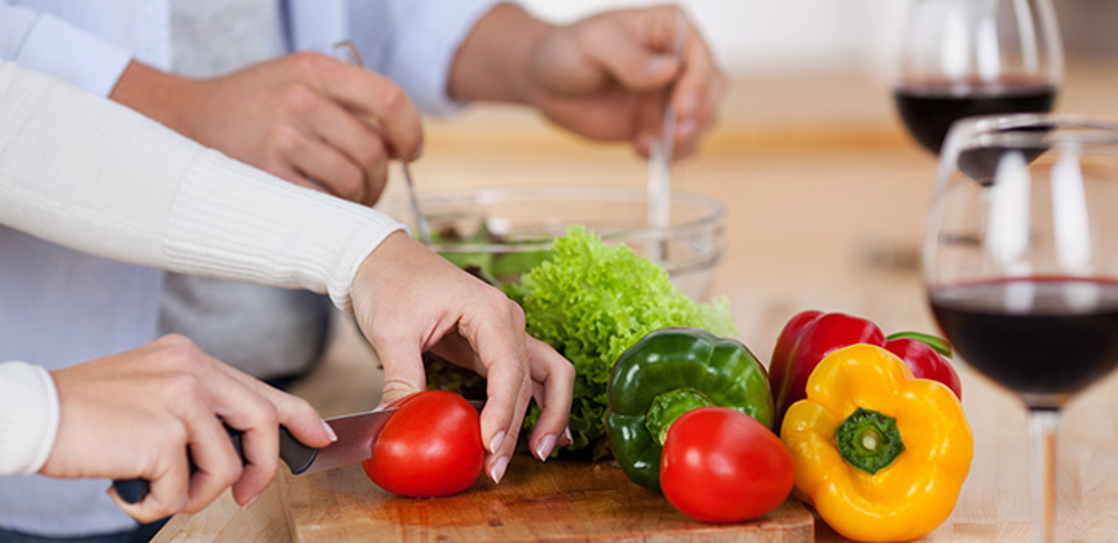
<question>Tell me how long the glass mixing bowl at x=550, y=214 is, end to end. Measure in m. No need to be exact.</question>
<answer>0.24</answer>
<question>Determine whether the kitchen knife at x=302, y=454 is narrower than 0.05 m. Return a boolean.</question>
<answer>True</answer>
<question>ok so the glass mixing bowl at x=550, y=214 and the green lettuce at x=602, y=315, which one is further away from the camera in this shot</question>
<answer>glass mixing bowl</answer>
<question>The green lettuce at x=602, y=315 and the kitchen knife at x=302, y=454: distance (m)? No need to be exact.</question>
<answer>0.20</answer>
